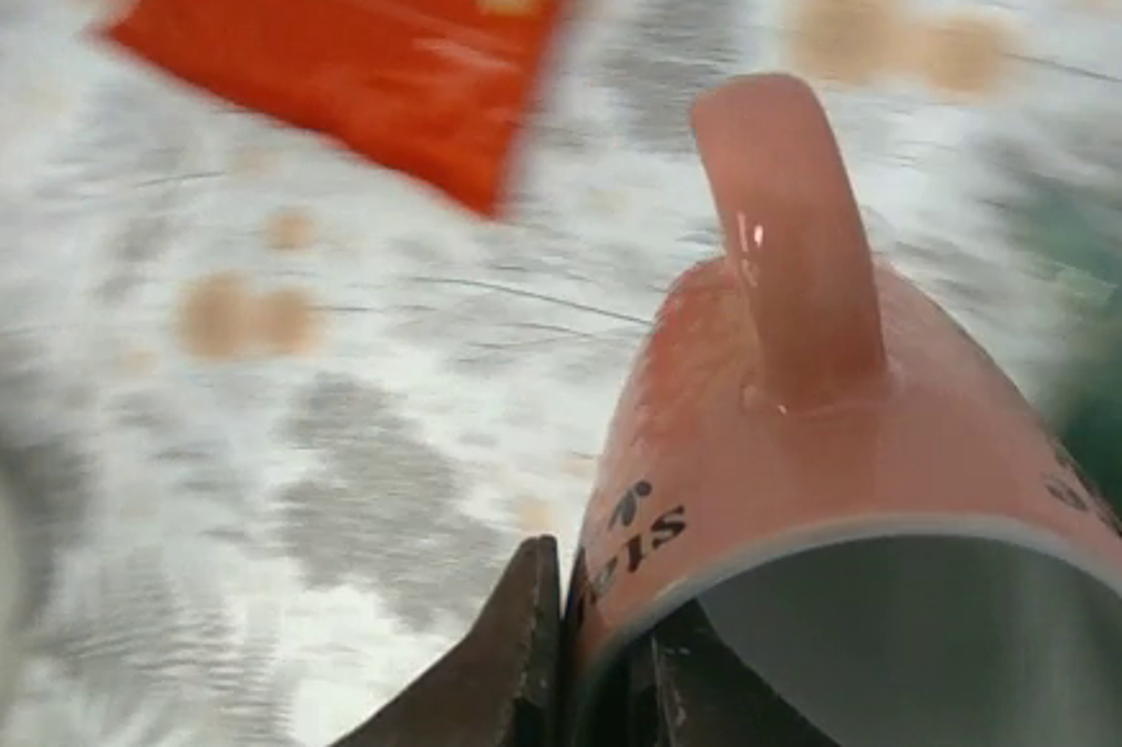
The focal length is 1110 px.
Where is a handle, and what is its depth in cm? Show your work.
Location: (771, 157)
Endpoints: (727, 255), (858, 220)
Size in pixels = sqrt((858 - 727)^2 + (255 - 220)^2) = 136 px
True size ≈ 1.4 cm
Distance = focal length * true size / size in pixels = 1110 * 1.4 / 136 = 11.4 cm
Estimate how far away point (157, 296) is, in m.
0.496
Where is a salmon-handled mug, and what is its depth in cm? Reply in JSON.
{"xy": [845, 499], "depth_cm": 10.5}
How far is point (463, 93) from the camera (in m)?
0.410
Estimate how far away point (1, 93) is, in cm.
54.1
